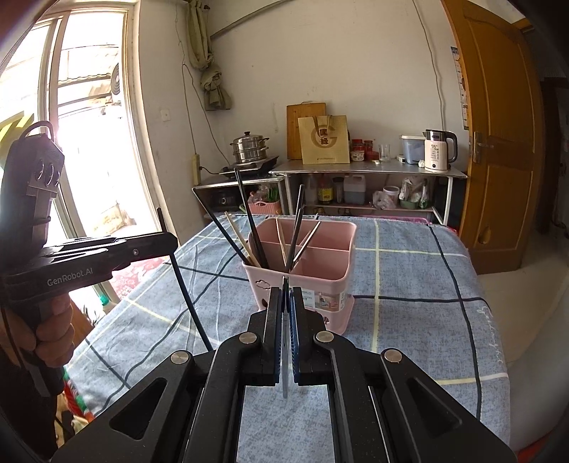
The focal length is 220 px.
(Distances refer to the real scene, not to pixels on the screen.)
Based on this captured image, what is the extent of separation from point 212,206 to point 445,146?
1687 mm

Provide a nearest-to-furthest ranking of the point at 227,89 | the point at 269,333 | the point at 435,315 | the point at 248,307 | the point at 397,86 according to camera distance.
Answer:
the point at 269,333 < the point at 435,315 < the point at 248,307 < the point at 397,86 < the point at 227,89

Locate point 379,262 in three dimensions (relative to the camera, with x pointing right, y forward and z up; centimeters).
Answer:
(20.5, 42.9, -4.9)

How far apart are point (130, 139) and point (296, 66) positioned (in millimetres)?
1327

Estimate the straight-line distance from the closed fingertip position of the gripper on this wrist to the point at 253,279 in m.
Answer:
0.189

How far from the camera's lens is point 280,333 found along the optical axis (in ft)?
0.282

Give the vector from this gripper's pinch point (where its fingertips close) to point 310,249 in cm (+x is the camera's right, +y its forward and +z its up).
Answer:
(3.6, 16.7, 2.3)

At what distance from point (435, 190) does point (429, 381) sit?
1666mm

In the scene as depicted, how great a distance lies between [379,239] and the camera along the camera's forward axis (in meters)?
0.502

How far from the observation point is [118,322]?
1.157 ft

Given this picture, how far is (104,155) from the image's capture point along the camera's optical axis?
8.517 ft

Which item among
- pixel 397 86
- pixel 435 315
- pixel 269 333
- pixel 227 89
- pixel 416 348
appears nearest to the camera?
pixel 269 333

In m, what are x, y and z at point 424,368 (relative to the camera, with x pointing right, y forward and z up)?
(0.185, 0.205, -0.169)

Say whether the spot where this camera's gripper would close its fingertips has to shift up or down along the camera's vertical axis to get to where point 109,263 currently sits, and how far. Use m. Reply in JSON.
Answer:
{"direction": "up", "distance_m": 0.022}

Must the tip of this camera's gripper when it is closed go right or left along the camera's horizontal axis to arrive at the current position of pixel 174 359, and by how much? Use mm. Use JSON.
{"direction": "left", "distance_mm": 40}

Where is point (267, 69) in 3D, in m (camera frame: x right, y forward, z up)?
(-0.125, 1.364, 1.354)

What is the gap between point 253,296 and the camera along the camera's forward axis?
40.0 cm

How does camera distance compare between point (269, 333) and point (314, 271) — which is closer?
point (269, 333)

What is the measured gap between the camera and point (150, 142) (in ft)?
3.778

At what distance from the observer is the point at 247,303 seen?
38.7cm

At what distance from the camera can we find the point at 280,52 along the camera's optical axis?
1259 mm

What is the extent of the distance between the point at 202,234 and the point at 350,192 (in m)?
1.163

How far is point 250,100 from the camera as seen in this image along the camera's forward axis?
1542 millimetres

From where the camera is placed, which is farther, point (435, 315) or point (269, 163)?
point (269, 163)

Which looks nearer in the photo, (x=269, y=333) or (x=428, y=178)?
(x=269, y=333)

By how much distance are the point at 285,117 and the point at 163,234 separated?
1.679m

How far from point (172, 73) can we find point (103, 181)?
2.978 meters
